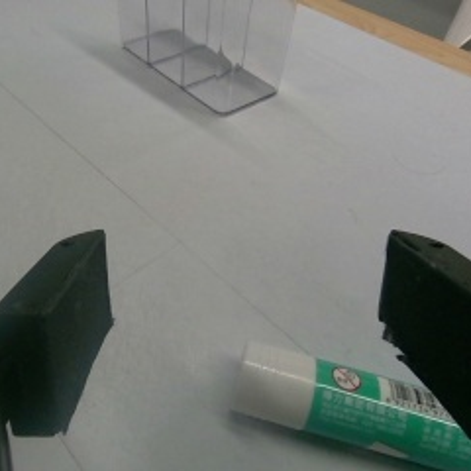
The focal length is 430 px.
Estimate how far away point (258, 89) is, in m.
0.294
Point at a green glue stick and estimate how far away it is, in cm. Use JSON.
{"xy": [305, 393], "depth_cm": 15.0}
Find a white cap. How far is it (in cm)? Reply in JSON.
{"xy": [275, 377], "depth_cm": 15.3}
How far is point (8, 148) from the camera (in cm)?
25.7
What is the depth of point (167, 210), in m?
0.231
